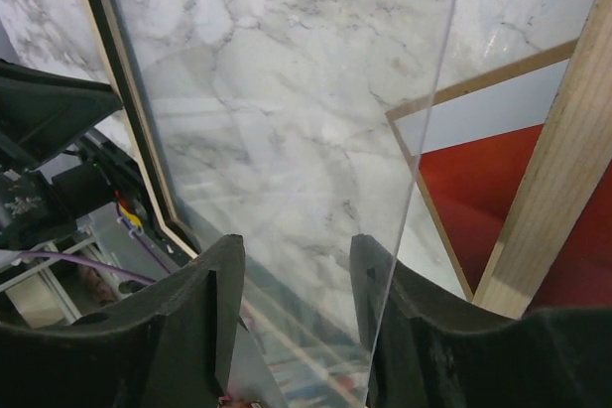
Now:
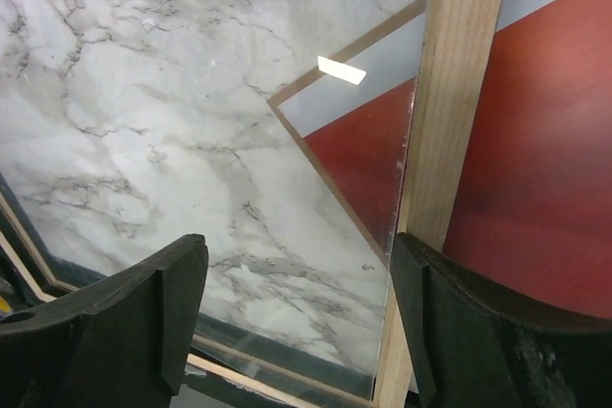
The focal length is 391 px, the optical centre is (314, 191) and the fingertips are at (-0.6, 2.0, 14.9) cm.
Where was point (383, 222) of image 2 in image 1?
[475, 261]
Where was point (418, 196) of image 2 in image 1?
[511, 249]
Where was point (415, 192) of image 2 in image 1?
[509, 244]
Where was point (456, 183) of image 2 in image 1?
[556, 250]
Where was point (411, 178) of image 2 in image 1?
[508, 229]
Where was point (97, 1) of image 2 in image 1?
out of view
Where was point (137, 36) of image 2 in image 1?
[281, 28]
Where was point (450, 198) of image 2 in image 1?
[547, 262]
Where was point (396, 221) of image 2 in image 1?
[485, 264]
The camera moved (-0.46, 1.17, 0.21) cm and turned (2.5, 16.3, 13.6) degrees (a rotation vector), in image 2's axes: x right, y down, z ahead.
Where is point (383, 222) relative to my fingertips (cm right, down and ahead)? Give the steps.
Match in image 1: (475, 261)
Lens distortion: small
With the camera's turn undone = (475, 261) rotated by (-2.5, -16.3, -13.6) degrees = (370, 248)
Disparity in y = 248 - 222 = 26 px
Pixels from centre = 248 - 191 = 57 px
Depth = (focal length * move down - pixels from centre * move ahead) / disparity = (391 * 1.17 - 57 * 0.21) / 26 = (457.47 - 11.97) / 26 = 445.5 / 26 = 17.1 cm
Right of the camera = (x - centre x) * depth / focal length = (383 - 314) * 17.1 / 391 = 3.0 cm
Down from the camera = (y - centre y) * depth / focal length = (222 - 191) * 17.1 / 391 = 1.4 cm
Offset = (right, down, depth) - fingertips = (3.0, 1.4, 17.1) - (-0.6, 2.0, 14.9) = (3.6, -0.6, 2.2) cm
If I closed now, would that point be between the fingertips? no
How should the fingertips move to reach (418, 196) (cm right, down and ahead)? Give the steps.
Match in image 1: (511, 249)
Lens distortion: small
With the camera's turn undone = (511, 249) rotated by (-2.5, -16.3, -13.6) degrees = (396, 229)
Disparity in y = 229 - 196 = 33 px
Pixels from centre = 229 - 191 = 38 px
Depth = (focal length * move down - pixels from centre * move ahead) / disparity = (391 * 1.17 - 38 * 0.21) / 33 = (457.47 - 7.98) / 33 = 449.49 / 33 = 13.6 cm
Right of the camera = (x - centre x) * depth / focal length = (418 - 314) * 13.6 / 391 = 3.6 cm
Down from the camera = (y - centre y) * depth / focal length = (196 - 191) * 13.6 / 391 = 0.2 cm
Offset = (right, down, depth) - fingertips = (3.6, 0.2, 13.6) - (-0.6, 2.0, 14.9) = (4.2, -1.8, -1.3) cm
If I closed now, would that point be between the fingertips? no
